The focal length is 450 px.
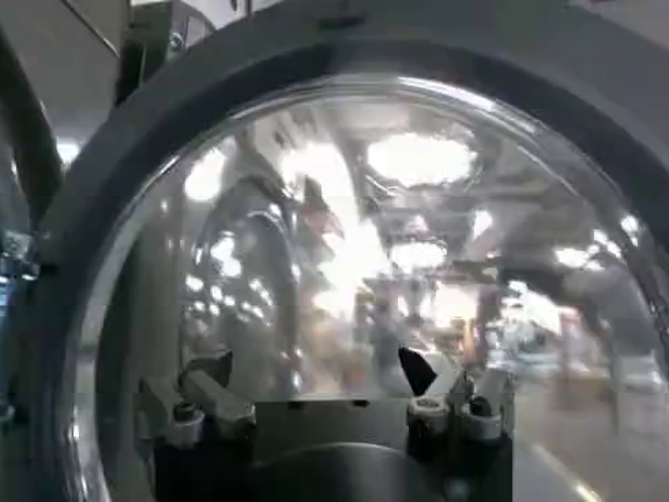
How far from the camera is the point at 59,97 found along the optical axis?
0.41 metres

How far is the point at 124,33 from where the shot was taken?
19.74 inches

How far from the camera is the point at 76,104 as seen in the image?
429mm

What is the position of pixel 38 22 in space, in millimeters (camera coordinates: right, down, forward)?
(-262, -203, 380)

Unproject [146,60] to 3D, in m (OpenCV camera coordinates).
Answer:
(-0.238, -0.241, 0.553)

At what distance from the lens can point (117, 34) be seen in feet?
1.61

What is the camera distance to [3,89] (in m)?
0.34

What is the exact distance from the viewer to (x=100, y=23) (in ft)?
1.51

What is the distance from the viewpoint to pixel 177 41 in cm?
61.5

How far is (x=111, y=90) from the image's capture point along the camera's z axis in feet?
1.58

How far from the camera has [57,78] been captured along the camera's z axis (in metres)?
0.40
